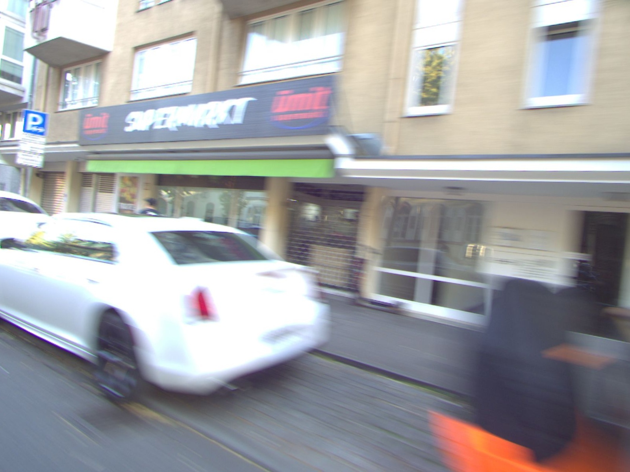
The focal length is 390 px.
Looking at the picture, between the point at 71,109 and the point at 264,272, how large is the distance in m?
15.7

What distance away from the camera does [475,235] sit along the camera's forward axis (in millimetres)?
8109

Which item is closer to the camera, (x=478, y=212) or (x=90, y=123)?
(x=478, y=212)

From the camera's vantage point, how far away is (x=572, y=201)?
19.3 feet

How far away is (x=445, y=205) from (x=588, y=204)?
9.64 ft

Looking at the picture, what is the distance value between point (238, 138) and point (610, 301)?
34.9 ft

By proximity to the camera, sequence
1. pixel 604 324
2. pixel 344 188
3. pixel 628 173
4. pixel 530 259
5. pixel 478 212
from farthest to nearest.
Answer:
pixel 604 324, pixel 344 188, pixel 478 212, pixel 530 259, pixel 628 173

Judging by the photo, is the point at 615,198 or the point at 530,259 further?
the point at 530,259

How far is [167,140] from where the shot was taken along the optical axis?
31.4 ft

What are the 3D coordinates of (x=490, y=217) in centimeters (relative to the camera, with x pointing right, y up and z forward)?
(303, 31, 652)

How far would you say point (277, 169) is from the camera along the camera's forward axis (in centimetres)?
792

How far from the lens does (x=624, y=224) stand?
921cm

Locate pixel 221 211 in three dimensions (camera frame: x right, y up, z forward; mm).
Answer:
(-3317, 852, 14207)

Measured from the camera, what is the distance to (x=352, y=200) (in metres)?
10.1

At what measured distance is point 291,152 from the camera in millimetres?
7696

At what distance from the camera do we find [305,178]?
24.6ft

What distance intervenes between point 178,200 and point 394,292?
6733 millimetres

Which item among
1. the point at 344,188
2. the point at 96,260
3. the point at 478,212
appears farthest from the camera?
the point at 344,188

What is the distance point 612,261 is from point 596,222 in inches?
44.6

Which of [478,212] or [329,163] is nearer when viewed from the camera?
[329,163]

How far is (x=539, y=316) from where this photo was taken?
89.8 inches

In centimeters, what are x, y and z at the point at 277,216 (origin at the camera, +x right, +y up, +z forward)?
(-85, 44, 920)

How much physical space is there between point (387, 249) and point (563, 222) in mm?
3363
